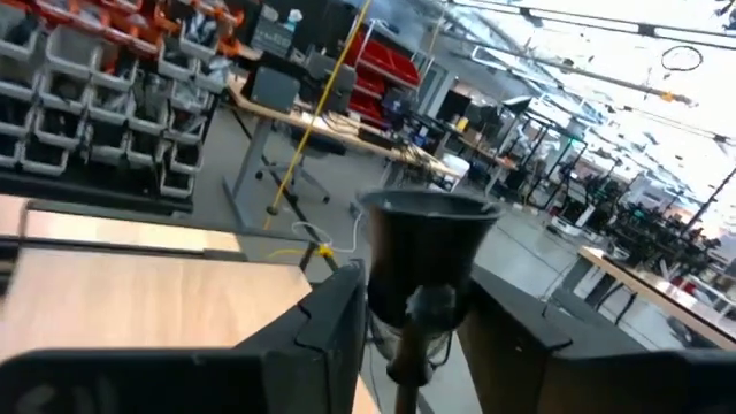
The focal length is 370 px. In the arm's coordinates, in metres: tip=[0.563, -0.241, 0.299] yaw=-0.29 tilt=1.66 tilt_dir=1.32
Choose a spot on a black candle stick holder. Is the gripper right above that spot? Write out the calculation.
Black candle stick holder: pixel (426, 235)
Where the gripper would land: below the image
Gap right in the image ~ -0.006 m
Gap up in the image ~ -0.024 m (measured parallel to the ground, though from here the point appears above the landing spot)
Image right, in the arm's axes = (cos(yaw), sin(yaw)) = (cos(-0.29), sin(-0.29)) = (0.958, -0.286)
Image up, in the arm's axes = (-sin(yaw), cos(yaw)) = (0.286, 0.958)
Move = gap right * image right + gap up * image up = -0.006 * (0.958, -0.286) + (-0.024) * (0.286, 0.958) = (-0.013, -0.021) m
Target = tip + move = (0.563, -0.241) + (-0.013, -0.021) = (0.550, -0.262) m
Length of the move = sqrt((-0.013)**2 + (-0.021)**2) = 0.025 m
Lined up (within 0.02 m)? 0.025 >= 0.02, so no
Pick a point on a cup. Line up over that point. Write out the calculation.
Cup: pixel (424, 309)
Where the gripper would land: below the image
Gap right in the image ~ 0.001 m
Gap up in the image ~ -0.026 m (measured parallel to the ground, though from here the point appears above the landing spot)
Image right, in the arm's axes = (cos(yaw), sin(yaw)) = (cos(-0.29), sin(-0.29)) = (0.958, -0.286)
Image up, in the arm's axes = (-sin(yaw), cos(yaw)) = (0.286, 0.958)
Move = gap right * image right + gap up * image up = 0.001 * (0.958, -0.286) + (-0.026) * (0.286, 0.958) = (-0.006, -0.025) m
Target = tip + move = (0.563, -0.241) + (-0.006, -0.025) = (0.557, -0.266) m
Length of the move = sqrt((-0.006)**2 + (-0.025)**2) = 0.026 m
Lined up to begin with (within 0.02 m)? 0.026 >= 0.02, so no
